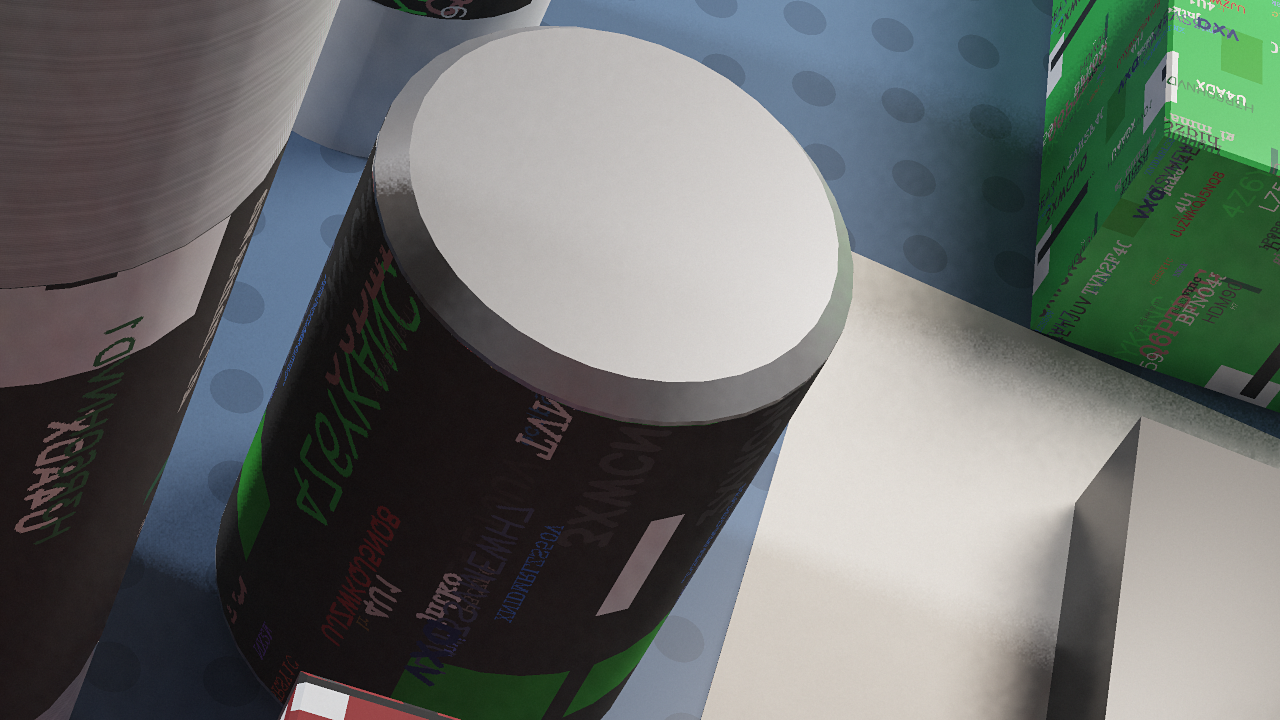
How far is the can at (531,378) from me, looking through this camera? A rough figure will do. 444 millimeters.
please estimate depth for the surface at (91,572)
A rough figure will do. 435 millimeters.
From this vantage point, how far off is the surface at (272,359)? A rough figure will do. 568 millimeters.
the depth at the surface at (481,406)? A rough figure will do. 451 millimeters.
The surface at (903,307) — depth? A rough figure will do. 627 millimeters.
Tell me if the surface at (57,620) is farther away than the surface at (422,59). No.
